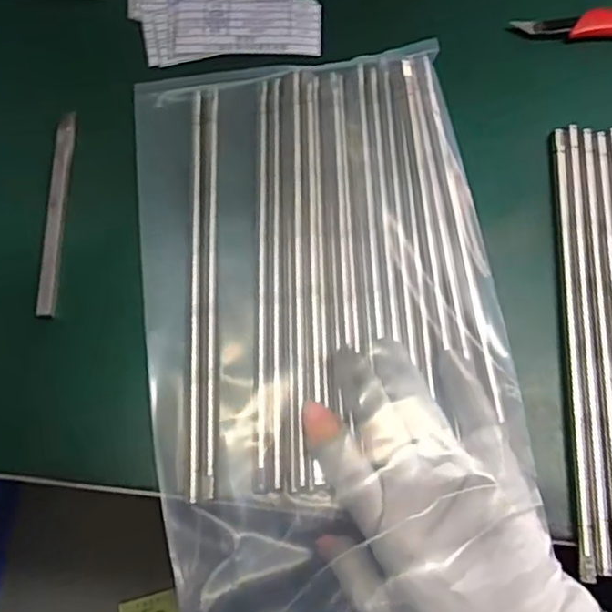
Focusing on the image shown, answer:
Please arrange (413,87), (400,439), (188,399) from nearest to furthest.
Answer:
(400,439)
(188,399)
(413,87)

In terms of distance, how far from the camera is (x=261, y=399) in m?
0.342

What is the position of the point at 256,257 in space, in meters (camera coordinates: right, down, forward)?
(-0.029, -0.028, 0.363)

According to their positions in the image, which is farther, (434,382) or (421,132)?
(421,132)

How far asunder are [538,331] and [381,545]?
14.5 centimetres

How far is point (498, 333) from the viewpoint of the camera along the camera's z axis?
339mm

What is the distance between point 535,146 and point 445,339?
14.4 centimetres

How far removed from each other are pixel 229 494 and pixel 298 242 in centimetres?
14.0

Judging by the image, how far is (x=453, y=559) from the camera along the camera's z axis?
287mm

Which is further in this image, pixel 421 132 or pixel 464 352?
pixel 421 132

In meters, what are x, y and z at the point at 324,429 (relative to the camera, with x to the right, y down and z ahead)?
(0.009, 0.060, 0.318)

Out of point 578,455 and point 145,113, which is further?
point 145,113

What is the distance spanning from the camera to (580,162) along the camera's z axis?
372 millimetres

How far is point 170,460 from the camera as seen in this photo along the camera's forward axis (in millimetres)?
332

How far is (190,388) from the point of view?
0.343 meters

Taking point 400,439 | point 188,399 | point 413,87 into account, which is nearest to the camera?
point 400,439

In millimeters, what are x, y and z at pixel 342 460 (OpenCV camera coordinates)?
(18, 74, 310)

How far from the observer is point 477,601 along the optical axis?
287 mm

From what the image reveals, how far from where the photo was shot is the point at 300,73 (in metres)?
0.388

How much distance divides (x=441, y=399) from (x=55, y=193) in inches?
10.01

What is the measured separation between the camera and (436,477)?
299 millimetres

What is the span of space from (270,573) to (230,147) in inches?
9.47

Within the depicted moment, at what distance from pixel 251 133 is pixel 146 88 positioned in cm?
8.1
